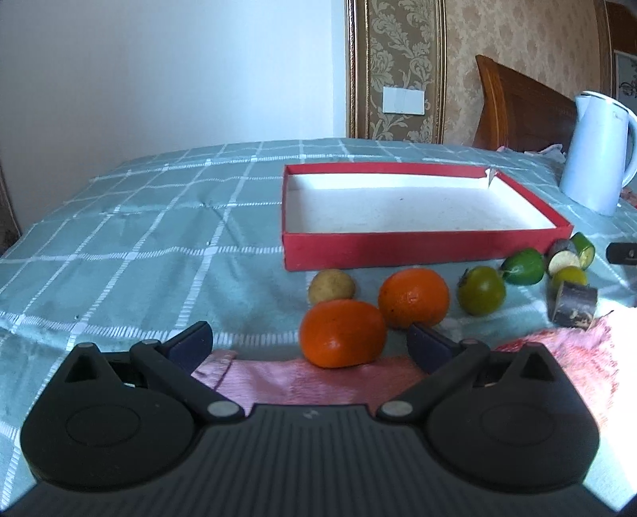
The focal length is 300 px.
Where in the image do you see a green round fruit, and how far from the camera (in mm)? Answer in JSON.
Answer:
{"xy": [481, 290], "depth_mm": 172}

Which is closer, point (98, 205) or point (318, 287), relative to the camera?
point (318, 287)

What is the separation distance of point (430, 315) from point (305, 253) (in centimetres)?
10.3

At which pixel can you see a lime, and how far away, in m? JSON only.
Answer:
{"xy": [524, 265], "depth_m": 0.196}

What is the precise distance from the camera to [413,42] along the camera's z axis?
768 mm

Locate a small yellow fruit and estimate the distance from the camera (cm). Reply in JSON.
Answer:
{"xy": [331, 284], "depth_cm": 18.5}

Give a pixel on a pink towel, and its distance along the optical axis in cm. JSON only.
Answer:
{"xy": [358, 382], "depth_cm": 12.7}

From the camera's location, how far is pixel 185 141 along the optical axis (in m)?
0.816

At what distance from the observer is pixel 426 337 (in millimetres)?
115

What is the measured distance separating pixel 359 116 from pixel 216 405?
924mm

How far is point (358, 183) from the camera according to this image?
381 millimetres

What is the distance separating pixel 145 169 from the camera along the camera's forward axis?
527mm

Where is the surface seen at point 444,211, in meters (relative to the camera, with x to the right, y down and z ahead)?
(0.159, -0.048, 0.323)

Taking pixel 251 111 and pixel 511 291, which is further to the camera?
pixel 251 111

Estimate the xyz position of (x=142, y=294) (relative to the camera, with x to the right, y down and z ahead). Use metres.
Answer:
(-0.133, 0.034, 0.207)

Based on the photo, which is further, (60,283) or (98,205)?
(98,205)

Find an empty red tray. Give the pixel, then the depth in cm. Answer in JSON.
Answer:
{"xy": [418, 249], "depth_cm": 22.6}

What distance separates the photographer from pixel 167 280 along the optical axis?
223 millimetres

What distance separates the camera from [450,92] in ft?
3.131

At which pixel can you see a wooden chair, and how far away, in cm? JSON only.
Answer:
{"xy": [518, 107], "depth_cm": 96.6}

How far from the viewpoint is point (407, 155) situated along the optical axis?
558 mm

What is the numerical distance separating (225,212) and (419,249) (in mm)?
215

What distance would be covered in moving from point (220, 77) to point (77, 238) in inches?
26.86
